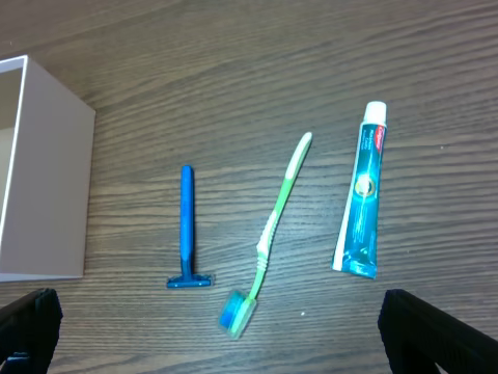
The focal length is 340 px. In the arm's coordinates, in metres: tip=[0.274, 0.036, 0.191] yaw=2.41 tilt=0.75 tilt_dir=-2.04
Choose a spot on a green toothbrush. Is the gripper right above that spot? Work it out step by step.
Green toothbrush: at (240, 305)
Where the gripper would land: (270, 294)
Offset right in the image: about -0.023 m
Offset up in the image: about -0.009 m
Image right, in the arm's axes = (cos(yaw), sin(yaw)) = (cos(2.41), sin(2.41)) = (-0.744, 0.668)
Image up, in the arm's axes = (-sin(yaw), cos(yaw)) = (-0.668, -0.744)
Move = offset right * image right + offset up * image up = -0.023 * (-0.744, 0.668) + (-0.009) * (-0.668, -0.744) = (0.023, -0.009) m
New position = tip + move = (0.274, 0.036) + (0.023, -0.009) = (0.297, 0.027) m
Length of the move = sqrt(0.023^2 + (-0.009)^2) = 0.025 m
Lined up (within 0.02 m)? 0.025 >= 0.02, so no
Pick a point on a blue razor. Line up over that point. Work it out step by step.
Blue razor: at (191, 279)
Where the gripper would land: (270, 294)
Offset right in the image: about -0.066 m
Offset up in the image: about 0.012 m
Image right, in the arm's axes = (cos(yaw), sin(yaw)) = (cos(2.41), sin(2.41)) = (-0.744, 0.668)
Image up, in the arm's axes = (-sin(yaw), cos(yaw)) = (-0.668, -0.744)
Move = offset right * image right + offset up * image up = -0.066 * (-0.744, 0.668) + 0.012 * (-0.668, -0.744) = (0.041, -0.053) m
New position = tip + move = (0.274, 0.036) + (0.041, -0.053) = (0.315, -0.017) m
Length of the move = sqrt(0.041^2 + (-0.053)^2) = 0.067 m
Lined up before the move (within 0.02 m)? 0.067 >= 0.02, so no
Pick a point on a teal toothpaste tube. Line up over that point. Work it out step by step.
Teal toothpaste tube: at (355, 258)
Where the gripper would land: (270, 294)
Offset right in the image: about 0.068 m
Offset up in the image: about 0.029 m
Image right, in the arm's axes = (cos(yaw), sin(yaw)) = (cos(2.41), sin(2.41)) = (-0.744, 0.668)
Image up, in the arm's axes = (-sin(yaw), cos(yaw)) = (-0.668, -0.744)
Move = offset right * image right + offset up * image up = 0.068 * (-0.744, 0.668) + 0.029 * (-0.668, -0.744) = (-0.070, 0.024) m
New position = tip + move = (0.274, 0.036) + (-0.070, 0.024) = (0.204, 0.060) m
Length of the move = sqrt((-0.070)^2 + 0.024^2) = 0.074 m
Lined up before the move (within 0.02 m)? 0.074 >= 0.02, so no
